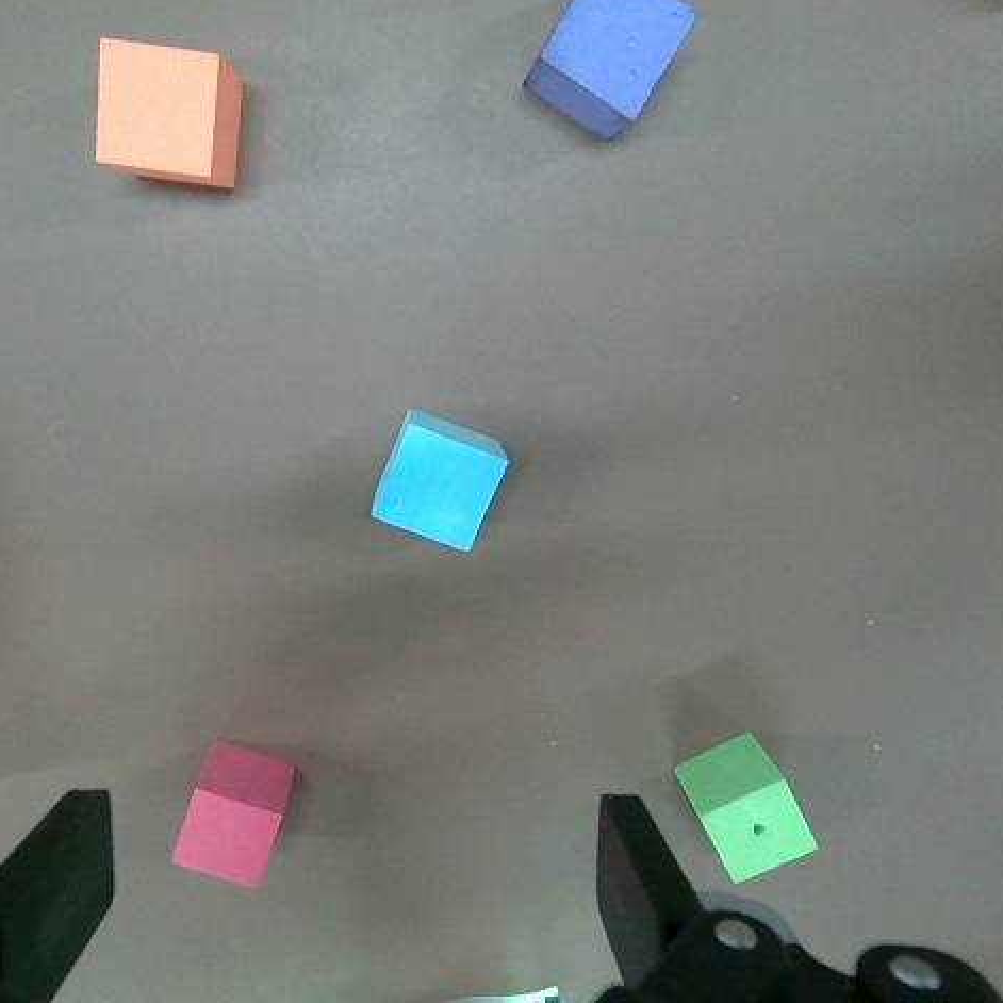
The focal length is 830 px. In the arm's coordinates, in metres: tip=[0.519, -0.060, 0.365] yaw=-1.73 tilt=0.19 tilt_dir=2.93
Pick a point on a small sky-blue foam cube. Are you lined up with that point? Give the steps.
Small sky-blue foam cube: pixel (444, 469)
Going straight down, the gripper lands at: (397, 457)
Offset right in the picture ≈ 0.026 m
Offset up in the picture ≈ -0.007 m
Picture right, in the arm's axes = (cos(yaw), sin(yaw)) = (cos(-1.73), sin(-1.73)) = (-0.159, -0.987)
Picture up, in the arm's axes = (-sin(yaw), cos(yaw)) = (0.987, -0.159)
Move = offset right × picture right + offset up × picture up = 0.026 × (-0.159, -0.987) + (-0.007) × (0.987, -0.159) = (-0.011, -0.025) m
Target = tip + move = (0.519, -0.060) + (-0.011, -0.025) = (0.508, -0.085) m
Length of the move = √((-0.011)² + (-0.025)²) = 0.027 m
Lined up (within 0.02 m)? 0.027 ≥ 0.02, so no
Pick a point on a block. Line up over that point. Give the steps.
Block: pixel (620, 33)
Going straight down, the gripper lands at: (397, 457)
Offset right in the picture ≈ 0.118 m
Offset up in the picture ≈ 0.215 m
Picture right, in the arm's axes = (cos(yaw), sin(yaw)) = (cos(-1.73), sin(-1.73)) = (-0.159, -0.987)
Picture up, in the arm's axes = (-sin(yaw), cos(yaw)) = (0.987, -0.159)
Move = offset right × picture right + offset up × picture up = 0.118 × (-0.159, -0.987) + 0.215 × (0.987, -0.159) = (0.193, -0.151) m
Target = tip + move = (0.519, -0.060) + (0.193, -0.151) = (0.712, -0.211) m
Length of the move = √(0.193² + (-0.151)²) = 0.245 m
Already lined up (within 0.02 m)? 0.245 ≥ 0.02, so no
